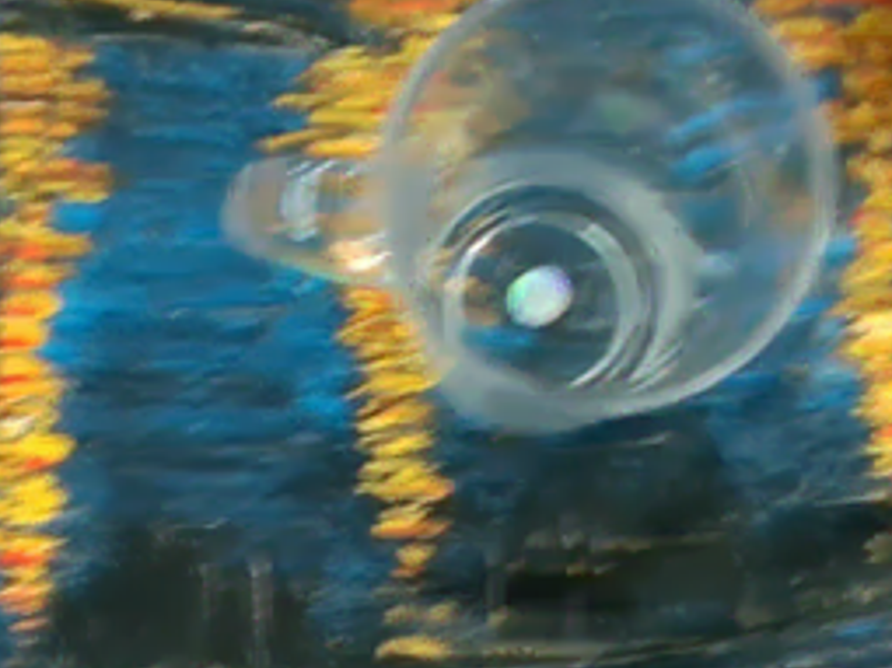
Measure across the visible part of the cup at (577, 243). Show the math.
Actual span ~ 11.6 cm
Endpoints: (435, 42), (686, 396)
Span in pixels = sqrt((686 - 435)**2 + (396 - 42)**2) = 434 px
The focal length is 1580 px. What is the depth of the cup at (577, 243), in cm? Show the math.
Distance = focal length * actual span / span in pixels = 1580 * 11.6 / 434 = 42.2 cm
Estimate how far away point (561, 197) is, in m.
0.436
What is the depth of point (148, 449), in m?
0.442
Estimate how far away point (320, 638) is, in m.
0.439
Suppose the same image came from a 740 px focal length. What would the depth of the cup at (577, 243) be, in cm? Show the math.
Distance = focal length * actual span / span in pixels = 740 * 11.6 / 434 = 19.8 cm
